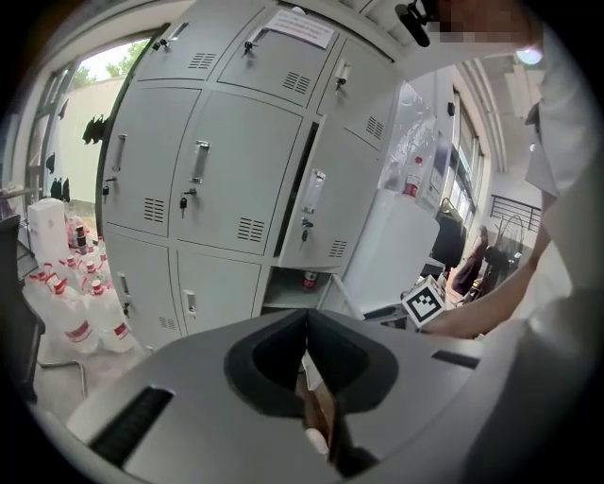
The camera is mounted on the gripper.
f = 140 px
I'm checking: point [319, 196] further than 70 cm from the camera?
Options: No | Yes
No
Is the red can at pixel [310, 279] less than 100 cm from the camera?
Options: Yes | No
Yes
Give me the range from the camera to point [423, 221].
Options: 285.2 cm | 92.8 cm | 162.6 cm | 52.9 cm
52.9 cm
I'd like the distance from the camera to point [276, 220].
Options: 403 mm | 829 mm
403 mm
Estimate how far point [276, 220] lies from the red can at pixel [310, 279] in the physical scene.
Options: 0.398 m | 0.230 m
0.398 m
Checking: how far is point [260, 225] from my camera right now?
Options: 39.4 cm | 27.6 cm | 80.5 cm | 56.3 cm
39.4 cm
